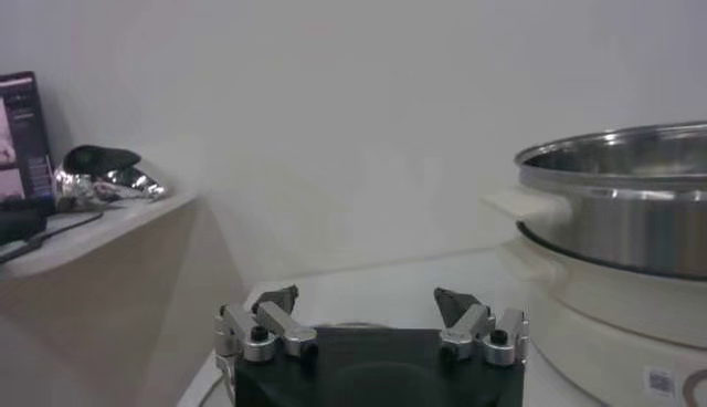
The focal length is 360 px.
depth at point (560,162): 452 millimeters
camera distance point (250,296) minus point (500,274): 102 millimeters
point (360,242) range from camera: 731 millimeters
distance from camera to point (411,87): 658 millimeters
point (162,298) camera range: 777 millimeters
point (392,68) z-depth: 650 millimeters
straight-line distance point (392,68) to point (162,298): 668 millimeters
